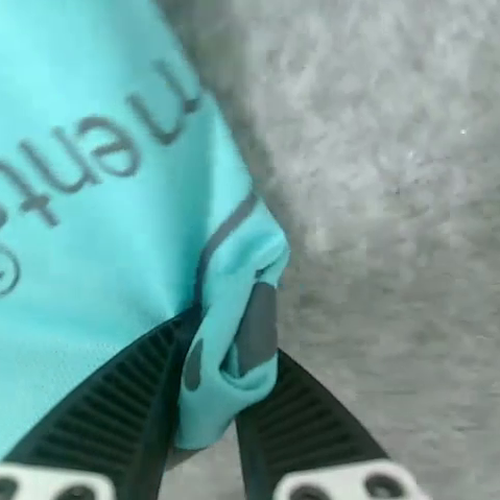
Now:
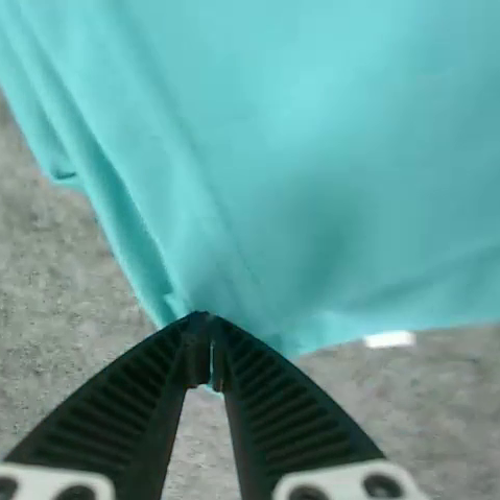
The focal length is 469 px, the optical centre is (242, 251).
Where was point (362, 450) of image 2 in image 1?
on the gripper
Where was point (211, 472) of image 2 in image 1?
out of view
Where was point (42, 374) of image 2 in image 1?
out of view
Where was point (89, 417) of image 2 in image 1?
on the gripper
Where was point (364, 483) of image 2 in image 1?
on the gripper
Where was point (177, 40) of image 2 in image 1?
out of view
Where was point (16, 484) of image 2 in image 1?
on the gripper
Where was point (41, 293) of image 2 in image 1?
out of view
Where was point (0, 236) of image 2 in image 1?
out of view
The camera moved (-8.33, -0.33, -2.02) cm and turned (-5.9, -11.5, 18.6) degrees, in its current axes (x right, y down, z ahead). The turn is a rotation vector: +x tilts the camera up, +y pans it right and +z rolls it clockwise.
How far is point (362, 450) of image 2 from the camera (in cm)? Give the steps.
Match in image 1: it moves with the camera, so can't triangulate
Depth ≈ 8.5 cm
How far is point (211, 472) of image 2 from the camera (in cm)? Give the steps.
Match in image 1: out of view, so can't triangulate
Depth ≈ 20.8 cm
